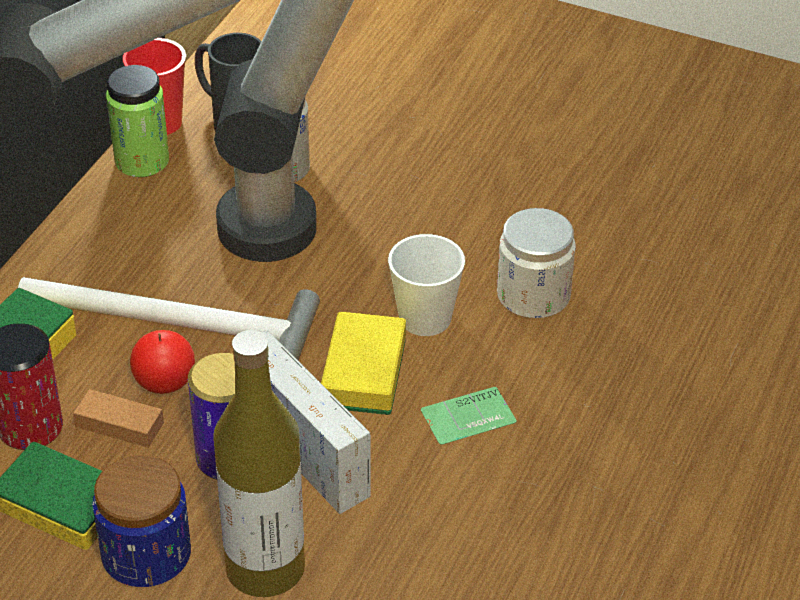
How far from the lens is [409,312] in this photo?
2008 millimetres

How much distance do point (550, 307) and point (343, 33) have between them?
0.57 meters

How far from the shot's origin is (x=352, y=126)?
2.29 meters

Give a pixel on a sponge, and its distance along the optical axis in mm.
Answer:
[51,494], 1829 mm

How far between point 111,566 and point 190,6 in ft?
1.81

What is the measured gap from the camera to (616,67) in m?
2.38

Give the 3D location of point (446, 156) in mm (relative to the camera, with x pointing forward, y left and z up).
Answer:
(2251, -55, 170)

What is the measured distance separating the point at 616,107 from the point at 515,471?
1.994 feet

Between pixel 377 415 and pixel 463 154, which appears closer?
pixel 377 415

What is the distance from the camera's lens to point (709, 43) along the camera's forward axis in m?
2.42

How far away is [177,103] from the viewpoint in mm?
2251

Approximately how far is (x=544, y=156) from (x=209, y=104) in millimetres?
416

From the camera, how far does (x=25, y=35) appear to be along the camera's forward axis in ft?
6.29

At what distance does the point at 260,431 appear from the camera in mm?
1641

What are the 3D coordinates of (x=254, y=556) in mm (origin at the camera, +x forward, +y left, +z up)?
(1738, 133, -235)

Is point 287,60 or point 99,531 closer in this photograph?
point 99,531

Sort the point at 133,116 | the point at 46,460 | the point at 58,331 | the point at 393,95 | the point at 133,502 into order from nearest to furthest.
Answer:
the point at 133,502, the point at 46,460, the point at 58,331, the point at 133,116, the point at 393,95

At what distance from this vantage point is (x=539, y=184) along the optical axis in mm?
2215
